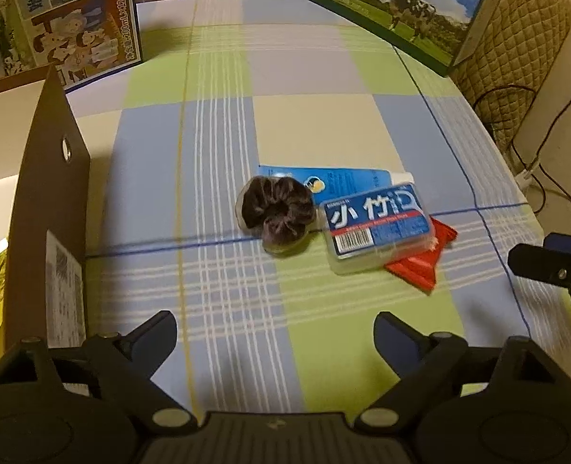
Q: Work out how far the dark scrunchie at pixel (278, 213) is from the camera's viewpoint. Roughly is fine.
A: Roughly 11 inches
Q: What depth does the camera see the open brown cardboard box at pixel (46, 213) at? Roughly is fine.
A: Roughly 7 inches
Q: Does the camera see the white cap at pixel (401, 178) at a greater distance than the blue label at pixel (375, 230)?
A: Yes
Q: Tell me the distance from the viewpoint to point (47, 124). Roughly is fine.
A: Roughly 8 inches
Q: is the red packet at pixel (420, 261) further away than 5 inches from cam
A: Yes
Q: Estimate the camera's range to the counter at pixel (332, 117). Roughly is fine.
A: Roughly 15 inches
